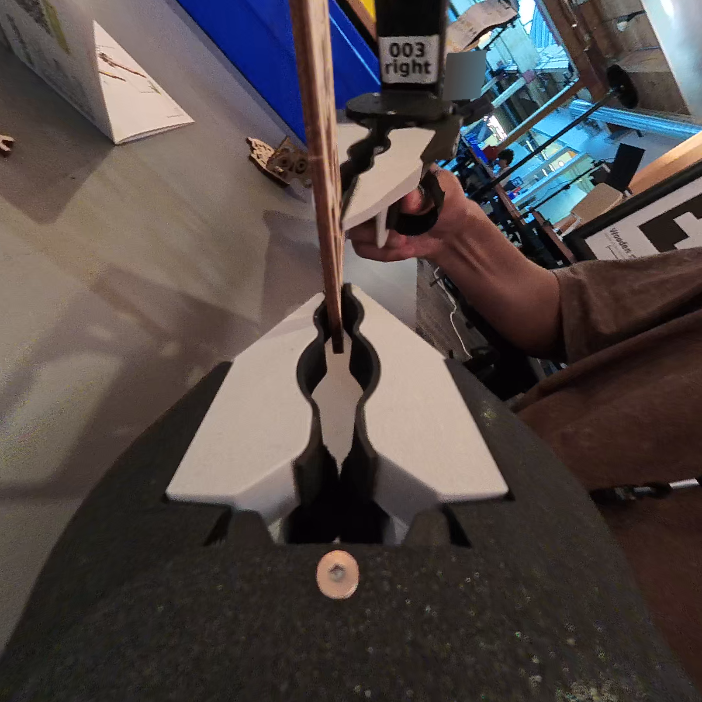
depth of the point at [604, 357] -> About 33.4 centimeters.
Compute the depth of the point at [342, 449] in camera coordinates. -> That's 20.5 centimeters.
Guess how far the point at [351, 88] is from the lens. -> I'd estimate 34.8 centimeters.
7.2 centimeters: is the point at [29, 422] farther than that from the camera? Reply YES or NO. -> YES
